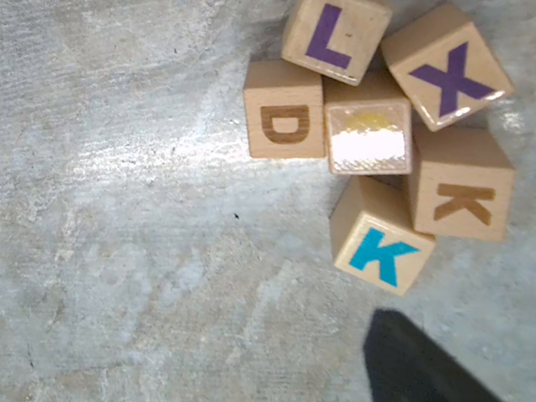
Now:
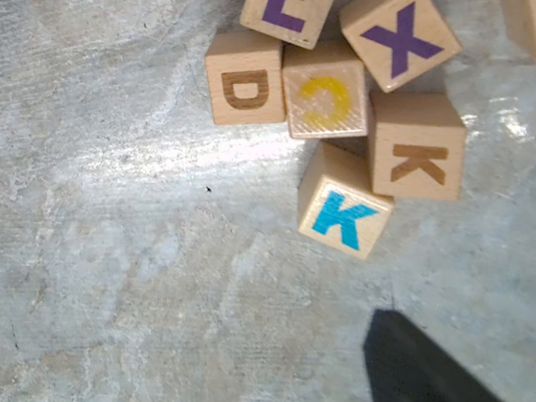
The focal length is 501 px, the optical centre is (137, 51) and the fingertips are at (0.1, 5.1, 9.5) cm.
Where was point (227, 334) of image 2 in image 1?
[251, 359]
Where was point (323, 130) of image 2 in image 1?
[365, 168]
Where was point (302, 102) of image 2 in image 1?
[345, 138]
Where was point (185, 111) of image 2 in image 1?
[215, 138]
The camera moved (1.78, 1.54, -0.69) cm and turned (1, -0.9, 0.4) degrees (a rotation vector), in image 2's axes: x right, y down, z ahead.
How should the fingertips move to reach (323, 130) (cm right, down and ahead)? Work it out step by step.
Same point in image 1: (365, 168)
Lens distortion: small
With the camera's turn undone = (365, 168) rotated by (-1, 0.9, -0.4) degrees = (376, 177)
Shift in x = 376 - 323 = 53 px
Pixels from centre = 376 - 137 = 239 px
Depth = (focal length * move right - pixels from centre * move ahead) / shift = (501 * 1.78 - 239 * (-0.69)) / 53 = (891.78 - (-164.91)) / 53 = 1056.69 / 53 = 19.9 cm
Right of the camera ≈ 7.5 cm
Down from the camera ≈ 2.9 cm
From the fingertips = (right, down, depth) - fingertips = (7.5, 2.9, 19.9) - (0.1, 5.1, 9.5) = (7.4, -2.2, 10.4) cm
Between the fingers? no
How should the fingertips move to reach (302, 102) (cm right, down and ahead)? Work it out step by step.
Same point in image 1: (345, 138)
Lens distortion: small
With the camera's turn undone = (345, 138) rotated by (-1, 0.9, -0.4) degrees = (356, 146)
Shift in x = 356 - 302 = 54 px
Pixels from centre = 356 - 137 = 219 px
Depth = (focal length * move right - pixels from centre * move ahead) / shift = (501 * 1.78 - 219 * (-0.69)) / 54 = (891.78 - (-151.11)) / 54 = 1042.89 / 54 = 19.3 cm
Right of the camera ≈ 6.4 cm
Down from the camera ≈ 1.8 cm
From the fingertips = (right, down, depth) - fingertips = (6.4, 1.8, 19.3) - (0.1, 5.1, 9.5) = (6.3, -3.3, 9.8) cm
Between the fingers? no
